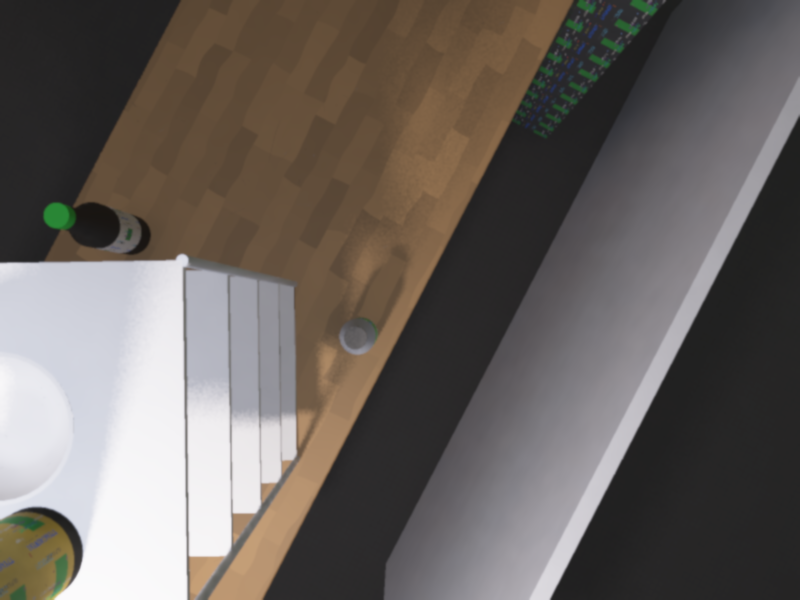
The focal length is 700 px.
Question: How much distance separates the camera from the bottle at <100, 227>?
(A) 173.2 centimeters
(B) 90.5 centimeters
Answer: B

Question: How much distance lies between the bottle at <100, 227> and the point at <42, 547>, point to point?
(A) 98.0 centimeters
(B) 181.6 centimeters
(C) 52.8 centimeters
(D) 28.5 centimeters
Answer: C

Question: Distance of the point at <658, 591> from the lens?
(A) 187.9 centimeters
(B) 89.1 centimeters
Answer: A

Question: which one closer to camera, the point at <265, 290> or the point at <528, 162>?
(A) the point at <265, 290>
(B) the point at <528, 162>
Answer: A

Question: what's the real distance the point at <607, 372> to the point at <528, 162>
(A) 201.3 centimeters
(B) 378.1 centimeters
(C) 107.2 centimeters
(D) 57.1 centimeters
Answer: C

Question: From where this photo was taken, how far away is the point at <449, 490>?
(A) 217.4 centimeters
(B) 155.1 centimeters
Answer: B

